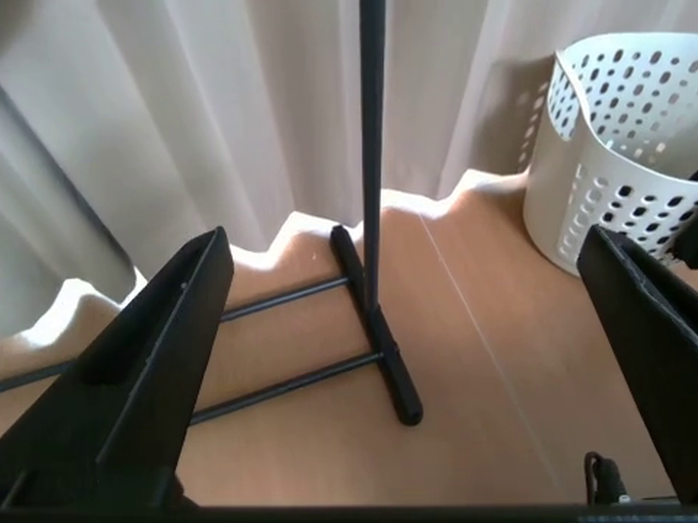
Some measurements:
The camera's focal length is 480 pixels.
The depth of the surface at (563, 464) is 711 mm.
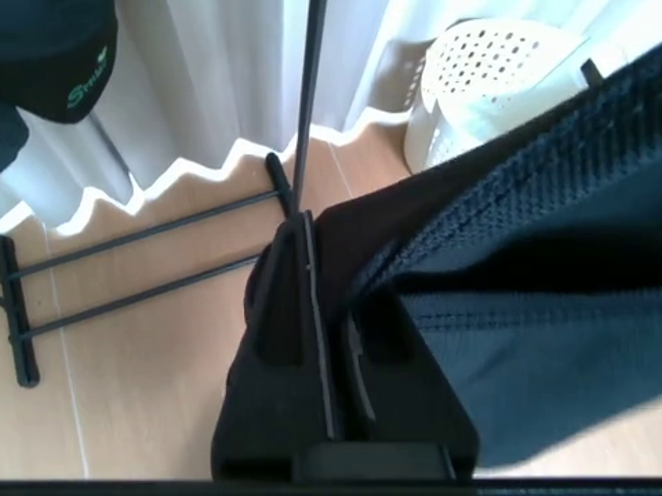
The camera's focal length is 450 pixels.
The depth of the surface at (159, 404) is 1025 mm.
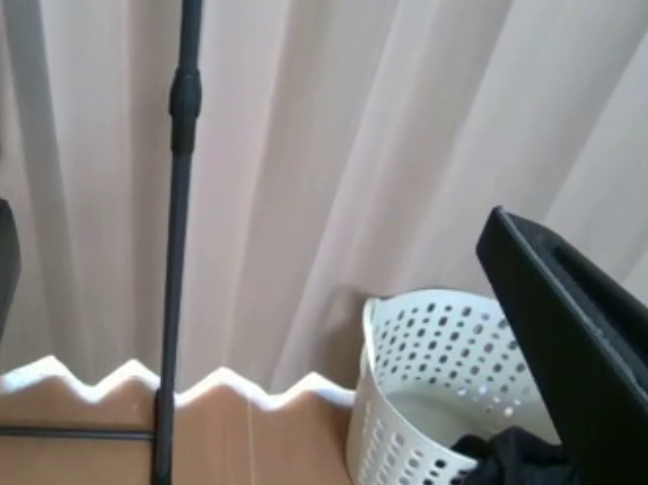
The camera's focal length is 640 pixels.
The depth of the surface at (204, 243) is 1034 mm.
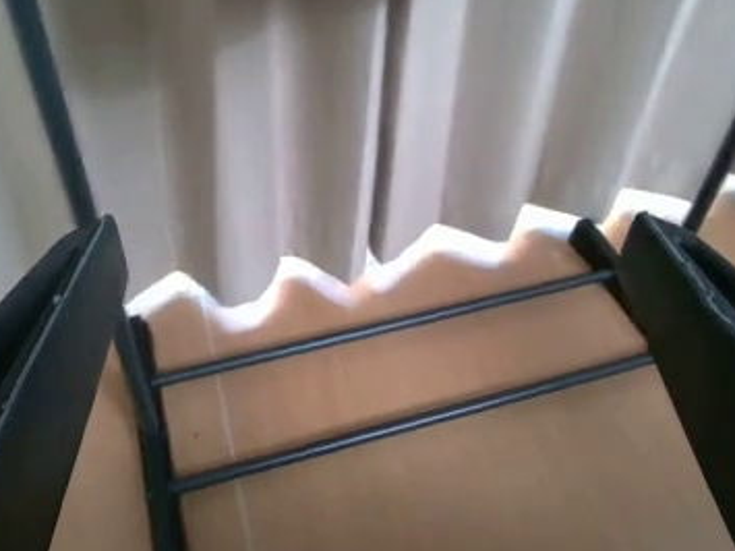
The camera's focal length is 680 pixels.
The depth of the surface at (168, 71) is 771 mm.
